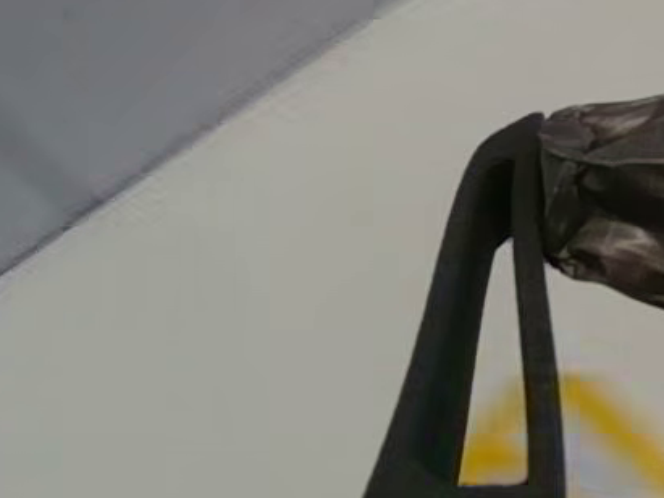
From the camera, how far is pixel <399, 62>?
The camera is 24.3 inches from pixel <399, 62>.

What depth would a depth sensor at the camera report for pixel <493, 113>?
I'd say 22.8 inches.

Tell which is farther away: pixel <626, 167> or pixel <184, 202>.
Probably pixel <184, 202>.

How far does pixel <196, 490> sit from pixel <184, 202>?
roughly 6.5 inches

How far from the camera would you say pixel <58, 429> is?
Close to 23.0 inches.

